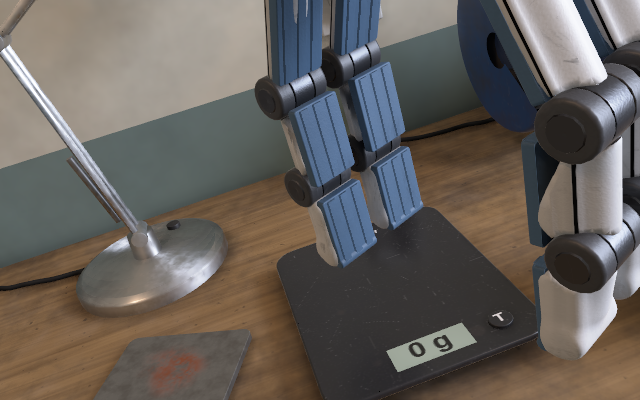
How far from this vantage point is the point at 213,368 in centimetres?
48.2

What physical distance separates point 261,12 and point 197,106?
0.14 metres

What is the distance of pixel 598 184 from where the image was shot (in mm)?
127

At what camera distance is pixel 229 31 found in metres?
0.74

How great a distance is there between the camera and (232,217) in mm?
733

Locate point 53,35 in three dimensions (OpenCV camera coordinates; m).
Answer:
(-0.312, -0.193, 0.697)

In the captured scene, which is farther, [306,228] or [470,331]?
[306,228]

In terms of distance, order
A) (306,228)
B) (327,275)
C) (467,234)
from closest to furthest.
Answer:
(327,275)
(467,234)
(306,228)

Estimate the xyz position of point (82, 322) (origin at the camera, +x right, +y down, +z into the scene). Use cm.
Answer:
(-24.2, 12.5, 60.6)

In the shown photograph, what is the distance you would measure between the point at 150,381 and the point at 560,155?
439 millimetres

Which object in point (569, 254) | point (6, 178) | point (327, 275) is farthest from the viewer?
point (6, 178)

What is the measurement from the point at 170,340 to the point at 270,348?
0.323 ft

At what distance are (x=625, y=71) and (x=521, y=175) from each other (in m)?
0.54

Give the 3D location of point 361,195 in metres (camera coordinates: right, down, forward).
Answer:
(0.015, -0.002, 0.217)

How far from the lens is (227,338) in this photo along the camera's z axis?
0.51 m

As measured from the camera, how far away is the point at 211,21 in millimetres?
733

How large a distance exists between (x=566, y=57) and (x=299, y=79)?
96 millimetres

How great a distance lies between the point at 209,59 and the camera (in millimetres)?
750

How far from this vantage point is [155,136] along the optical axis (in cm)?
77.1

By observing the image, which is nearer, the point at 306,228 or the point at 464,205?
the point at 464,205

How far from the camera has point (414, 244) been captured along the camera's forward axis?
547mm

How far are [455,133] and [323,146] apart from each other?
2.028 feet
